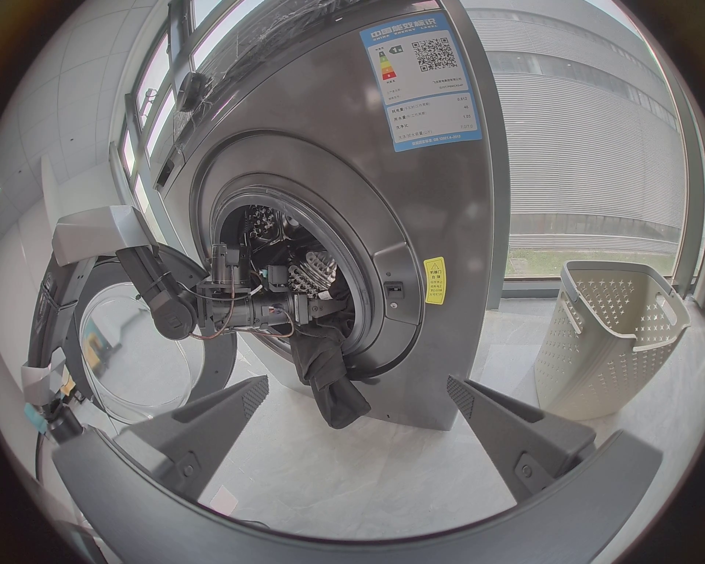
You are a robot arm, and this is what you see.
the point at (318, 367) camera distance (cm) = 30.2
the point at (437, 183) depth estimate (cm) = 13.1
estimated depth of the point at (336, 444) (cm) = 43.8
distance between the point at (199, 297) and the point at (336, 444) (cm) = 51.9
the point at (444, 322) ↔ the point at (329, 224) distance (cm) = 16.7
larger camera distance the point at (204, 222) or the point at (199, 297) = point at (204, 222)
